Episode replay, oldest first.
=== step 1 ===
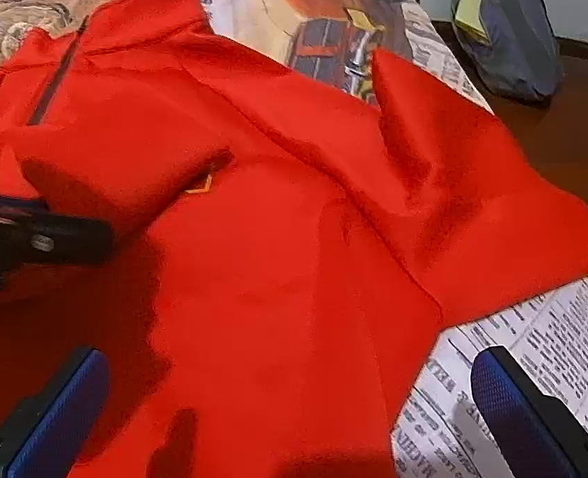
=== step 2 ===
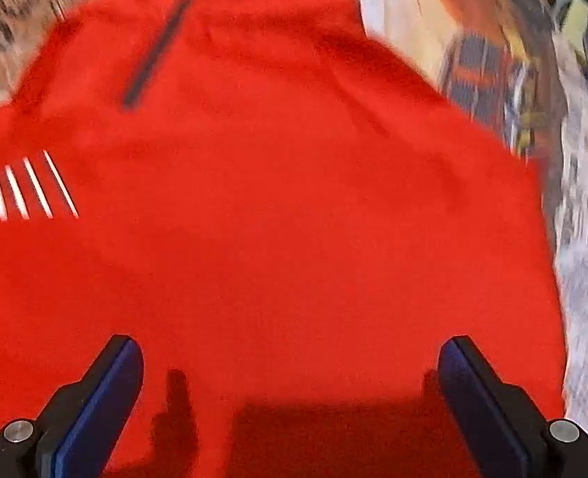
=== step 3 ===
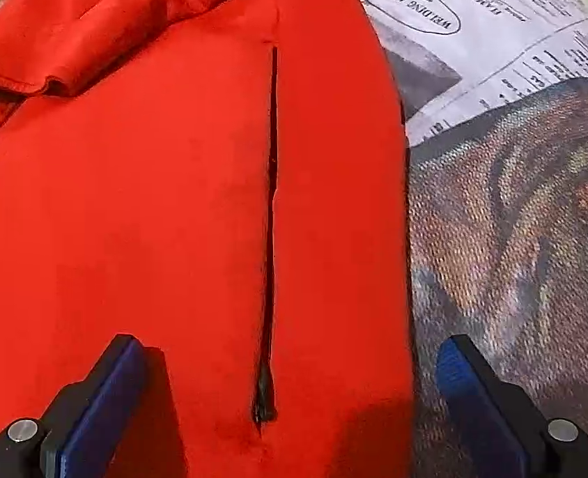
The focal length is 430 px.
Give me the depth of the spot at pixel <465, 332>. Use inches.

~4.1 inches

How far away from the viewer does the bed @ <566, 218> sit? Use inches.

~4.3 inches

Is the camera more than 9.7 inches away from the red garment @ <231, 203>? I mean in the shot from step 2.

no

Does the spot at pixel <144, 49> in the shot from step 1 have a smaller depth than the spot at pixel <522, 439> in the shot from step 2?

no

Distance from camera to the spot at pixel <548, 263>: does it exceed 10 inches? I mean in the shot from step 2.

no

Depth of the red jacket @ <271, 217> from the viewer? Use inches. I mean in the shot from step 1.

~8.5 inches

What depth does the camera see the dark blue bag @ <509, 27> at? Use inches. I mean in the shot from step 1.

~40.3 inches

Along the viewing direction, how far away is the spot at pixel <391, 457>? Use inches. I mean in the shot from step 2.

~5.4 inches

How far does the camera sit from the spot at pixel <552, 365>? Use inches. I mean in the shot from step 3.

~3.7 inches

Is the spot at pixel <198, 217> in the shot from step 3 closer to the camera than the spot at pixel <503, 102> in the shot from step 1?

yes

